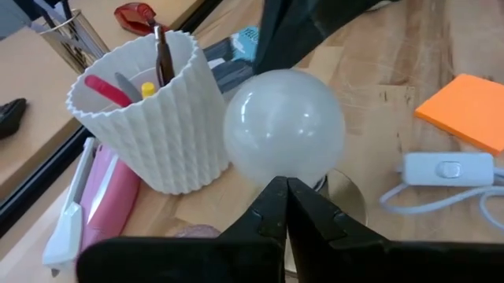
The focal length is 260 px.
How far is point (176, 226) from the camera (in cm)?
24.4
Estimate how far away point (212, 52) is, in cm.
43.1
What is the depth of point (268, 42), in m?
0.124
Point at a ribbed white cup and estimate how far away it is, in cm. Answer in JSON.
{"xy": [150, 118], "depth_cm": 18.3}
